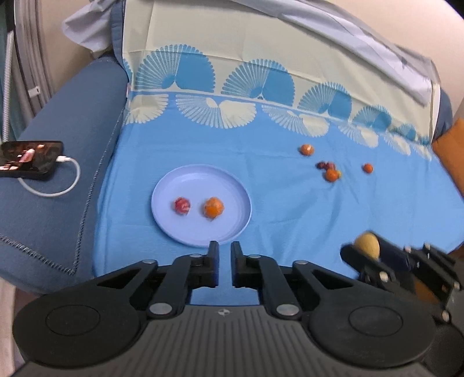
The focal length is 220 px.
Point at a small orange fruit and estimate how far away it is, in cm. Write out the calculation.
Location: (213, 208)
Edge pixels: (204, 213), (222, 202)
Size in the image = sqrt((222 - 204)^2 + (213 - 202)^2) = 21 px
Real size: about 4.1 cm
Depth = focal length * real size / size in the image = 220 * 4.1 / 21 = 43.0 cm
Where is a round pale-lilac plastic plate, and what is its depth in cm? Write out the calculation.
Location: (192, 182)
Edge pixels: (151, 206), (251, 206)
Size in the image = 251 - 151 = 100 px
Real size: about 20.0 cm
Depth = focal length * real size / size in the image = 220 * 20.0 / 100 = 44.0 cm
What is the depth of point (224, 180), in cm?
48.4
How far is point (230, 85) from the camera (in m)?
0.677
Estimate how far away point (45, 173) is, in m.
0.231
